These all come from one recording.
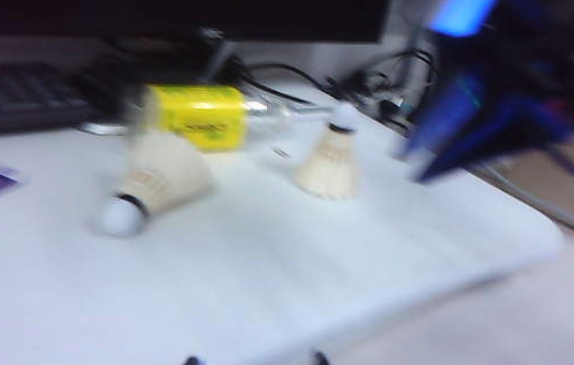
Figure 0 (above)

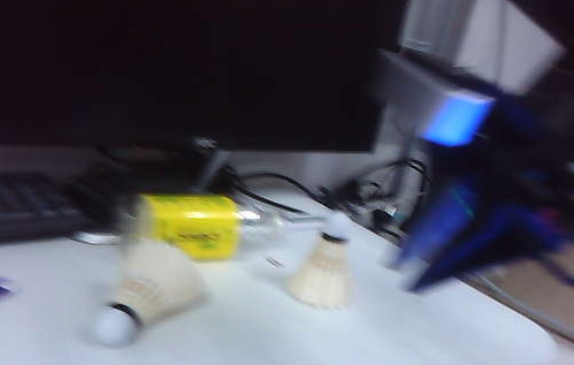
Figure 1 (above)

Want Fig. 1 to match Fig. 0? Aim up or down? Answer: down
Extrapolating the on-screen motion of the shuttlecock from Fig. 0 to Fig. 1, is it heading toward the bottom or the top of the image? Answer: the bottom
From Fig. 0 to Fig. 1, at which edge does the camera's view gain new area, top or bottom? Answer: top
